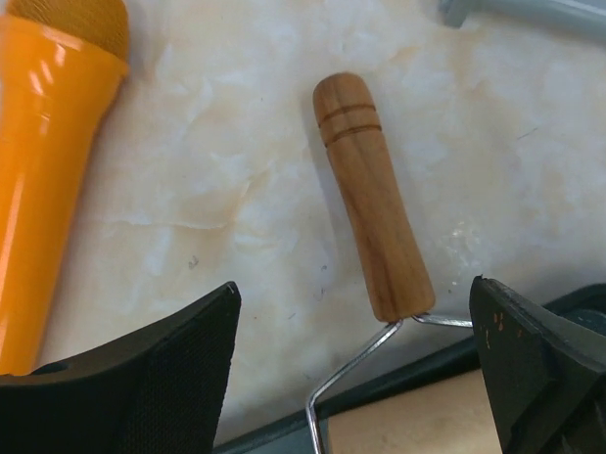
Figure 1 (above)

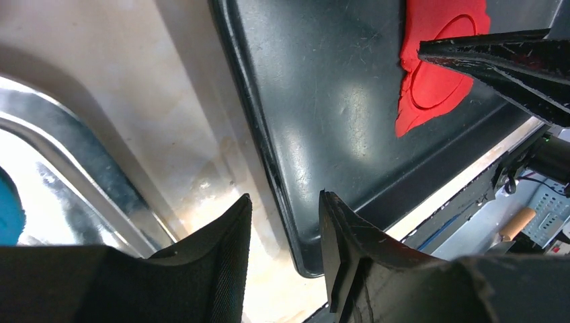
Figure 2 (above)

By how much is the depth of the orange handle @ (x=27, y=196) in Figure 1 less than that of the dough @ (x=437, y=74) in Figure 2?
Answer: 29 mm
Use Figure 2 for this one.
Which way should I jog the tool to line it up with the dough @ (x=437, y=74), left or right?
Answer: right
